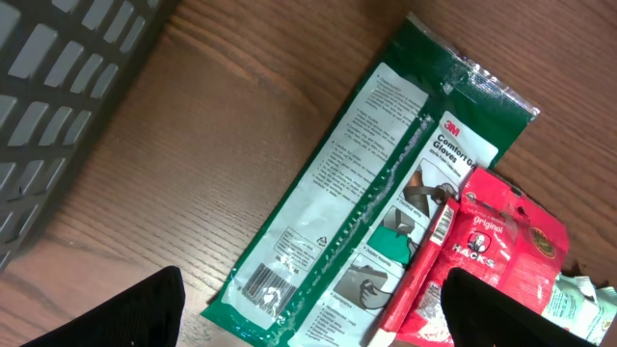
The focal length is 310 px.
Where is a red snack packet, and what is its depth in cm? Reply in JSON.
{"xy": [506, 242], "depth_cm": 24.7}
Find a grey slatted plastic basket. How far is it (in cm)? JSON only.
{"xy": [75, 42], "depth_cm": 16.0}
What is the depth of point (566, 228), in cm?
29.4
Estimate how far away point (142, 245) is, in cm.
26.6
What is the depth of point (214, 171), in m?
0.27
